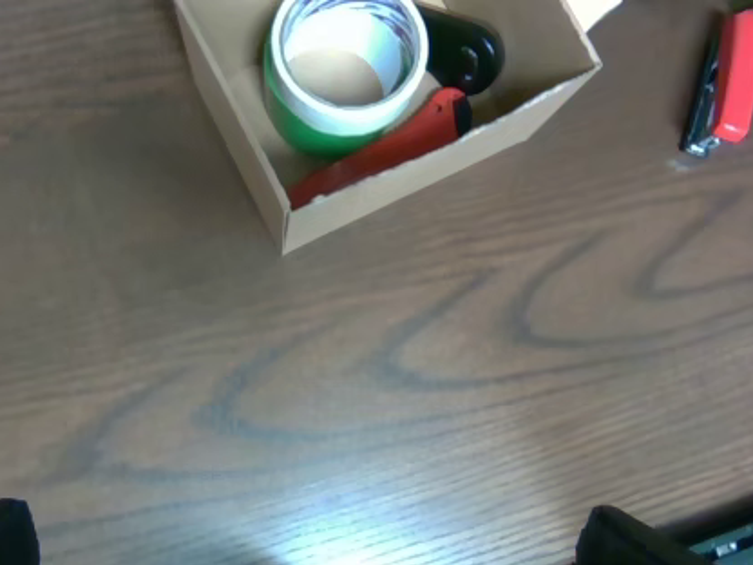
the tape roll seen at column 373, row 29 along-axis offset from the jaw tips	33 cm
TCP correction for the tape roll seen at column 373, row 29	right: 4 cm, up: 8 cm
planar fingertip move to the box seen at column 549, row 55	right: 14 cm, up: 6 cm
distance camera to the box seen at column 549, row 55	34 cm
